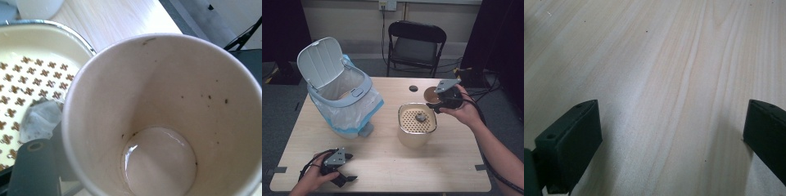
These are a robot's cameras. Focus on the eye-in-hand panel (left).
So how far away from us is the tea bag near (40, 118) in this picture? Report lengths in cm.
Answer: It's about 14.0 cm away.
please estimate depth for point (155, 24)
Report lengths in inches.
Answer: Roughly 16.2 in.
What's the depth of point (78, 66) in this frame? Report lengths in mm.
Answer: I'd say 179 mm.
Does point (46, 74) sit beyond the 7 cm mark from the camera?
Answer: Yes
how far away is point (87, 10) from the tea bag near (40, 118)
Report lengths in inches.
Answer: 11.6 in or so.
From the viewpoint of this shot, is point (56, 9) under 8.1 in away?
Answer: No
